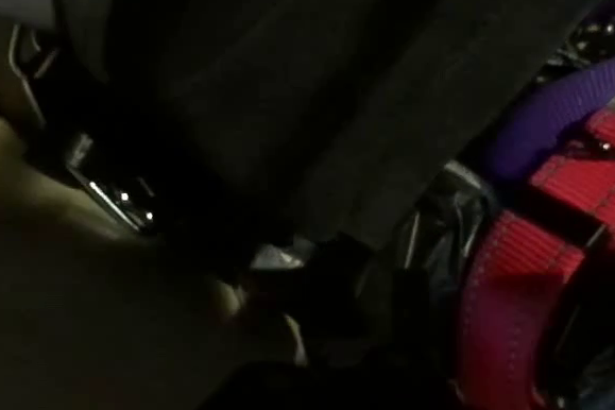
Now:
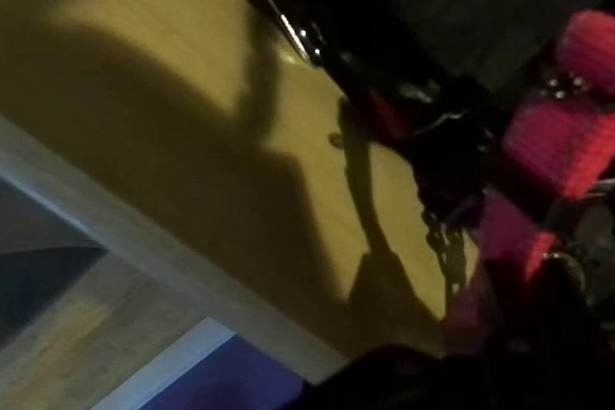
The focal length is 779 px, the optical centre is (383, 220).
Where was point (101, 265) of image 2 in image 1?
hidden
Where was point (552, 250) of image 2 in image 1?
on the gripper
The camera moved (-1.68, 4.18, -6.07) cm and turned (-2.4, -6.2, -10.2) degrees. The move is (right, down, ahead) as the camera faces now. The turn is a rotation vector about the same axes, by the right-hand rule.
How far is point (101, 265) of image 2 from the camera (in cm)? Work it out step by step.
Same point in image 1: hidden, so can't triangulate
Estimated depth ≈ 134.0 cm
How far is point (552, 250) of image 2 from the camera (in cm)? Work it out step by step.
Same point in image 1: it moves with the camera, so can't triangulate
Estimated depth ≈ 15.6 cm
